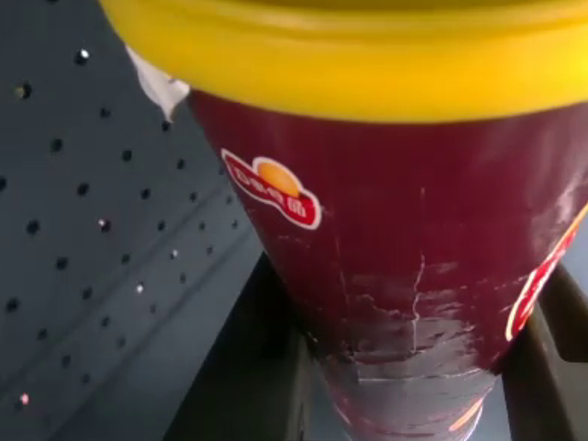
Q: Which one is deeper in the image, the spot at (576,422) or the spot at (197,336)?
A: I'd go with the spot at (197,336).
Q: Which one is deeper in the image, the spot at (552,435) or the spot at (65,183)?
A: I'd go with the spot at (65,183).
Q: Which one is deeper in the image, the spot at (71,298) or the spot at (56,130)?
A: I'd go with the spot at (71,298).
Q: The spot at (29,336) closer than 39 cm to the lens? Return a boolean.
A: True
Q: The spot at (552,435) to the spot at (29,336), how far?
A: Around 22.5 cm.
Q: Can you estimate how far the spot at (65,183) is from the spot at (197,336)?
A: About 11.7 cm, straight-line.
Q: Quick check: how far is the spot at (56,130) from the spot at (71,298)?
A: That's roughly 8.1 cm.
